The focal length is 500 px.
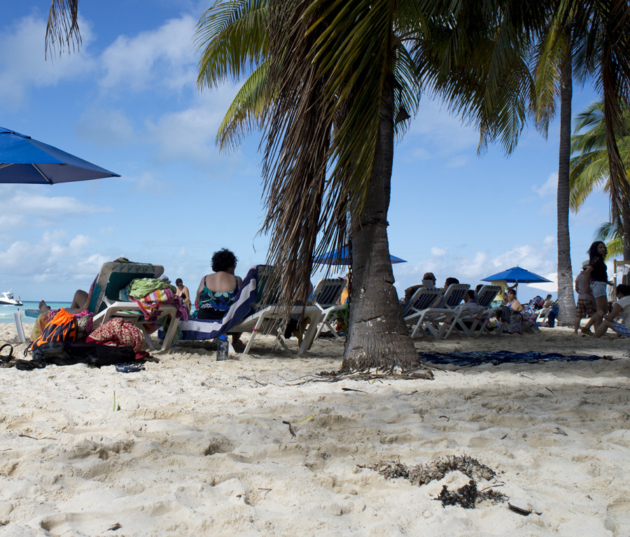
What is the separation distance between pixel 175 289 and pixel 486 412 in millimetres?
3799

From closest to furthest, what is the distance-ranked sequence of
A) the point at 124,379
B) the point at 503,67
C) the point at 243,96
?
the point at 124,379, the point at 503,67, the point at 243,96

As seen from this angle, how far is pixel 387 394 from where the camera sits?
131 inches

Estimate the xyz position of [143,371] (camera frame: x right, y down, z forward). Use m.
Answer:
(-1.42, 0.85, 4.17)

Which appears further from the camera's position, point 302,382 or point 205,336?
point 205,336

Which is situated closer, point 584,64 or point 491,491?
point 491,491

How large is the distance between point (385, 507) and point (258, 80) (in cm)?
1081

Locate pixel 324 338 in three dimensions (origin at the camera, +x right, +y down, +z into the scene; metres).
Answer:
(0.15, 1.11, 7.97)

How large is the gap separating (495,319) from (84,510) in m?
10.0

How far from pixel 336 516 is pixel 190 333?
163 inches

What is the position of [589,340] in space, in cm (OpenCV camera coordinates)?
(425, 111, 781)

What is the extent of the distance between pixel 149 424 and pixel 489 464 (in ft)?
5.25

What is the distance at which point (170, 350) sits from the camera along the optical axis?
5.41 m

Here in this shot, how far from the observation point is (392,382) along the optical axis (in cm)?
376

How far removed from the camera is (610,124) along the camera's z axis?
5.00 meters

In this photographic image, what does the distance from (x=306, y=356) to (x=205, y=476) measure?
12.3ft

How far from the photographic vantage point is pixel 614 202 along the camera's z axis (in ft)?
16.3

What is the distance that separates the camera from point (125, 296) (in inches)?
222

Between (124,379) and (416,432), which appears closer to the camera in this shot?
(416,432)

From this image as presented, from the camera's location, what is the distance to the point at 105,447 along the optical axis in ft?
6.92

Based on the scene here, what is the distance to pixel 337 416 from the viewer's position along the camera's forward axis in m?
2.62

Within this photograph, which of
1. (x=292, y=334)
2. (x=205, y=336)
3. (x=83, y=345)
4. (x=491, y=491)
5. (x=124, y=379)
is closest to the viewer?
(x=491, y=491)

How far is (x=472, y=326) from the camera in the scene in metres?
8.80
